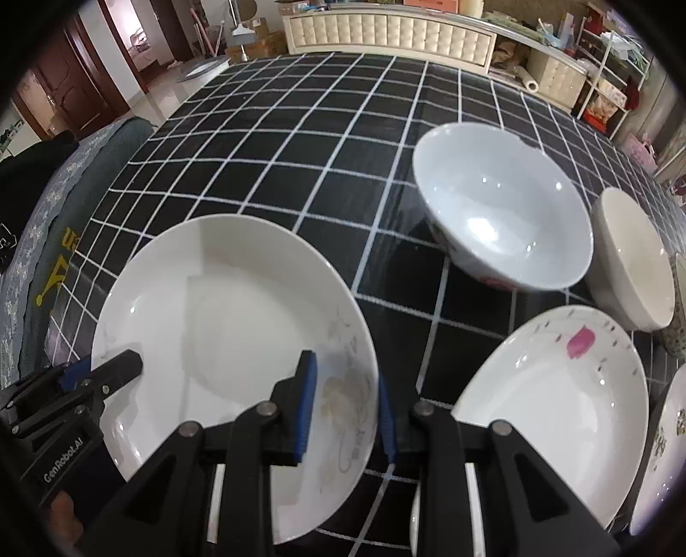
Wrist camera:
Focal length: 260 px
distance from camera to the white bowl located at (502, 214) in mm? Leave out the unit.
141
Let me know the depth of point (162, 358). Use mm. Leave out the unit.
140
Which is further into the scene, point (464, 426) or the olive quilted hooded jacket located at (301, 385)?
No olive quilted hooded jacket visible
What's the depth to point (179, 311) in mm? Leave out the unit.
148
